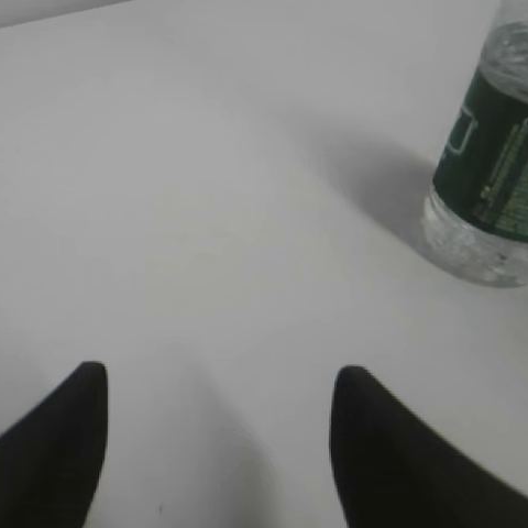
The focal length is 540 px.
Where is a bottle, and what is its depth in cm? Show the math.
Location: (507, 165)
Endpoints: (494, 25), (494, 286)
Span in pixels = 286 - 25 = 261 px
Physical span ~ 9.8 cm
Depth = focal length * physical span / span in pixels = 540 * 9.8 / 261 = 20.3 cm
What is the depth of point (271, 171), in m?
0.276
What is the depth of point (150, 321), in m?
0.202
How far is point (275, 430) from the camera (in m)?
0.171
